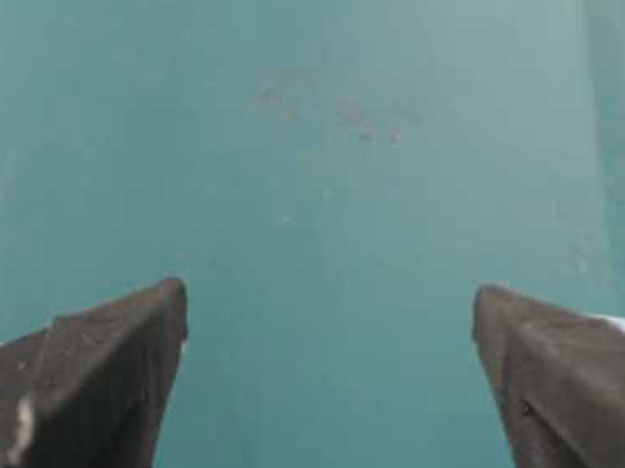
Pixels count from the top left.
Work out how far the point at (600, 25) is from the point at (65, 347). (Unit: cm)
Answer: 34.4
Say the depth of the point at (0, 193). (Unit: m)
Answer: 0.314
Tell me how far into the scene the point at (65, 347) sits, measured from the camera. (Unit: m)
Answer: 0.116
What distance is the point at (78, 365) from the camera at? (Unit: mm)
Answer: 110
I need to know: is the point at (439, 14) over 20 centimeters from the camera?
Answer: yes
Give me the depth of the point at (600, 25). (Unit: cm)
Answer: 41.8
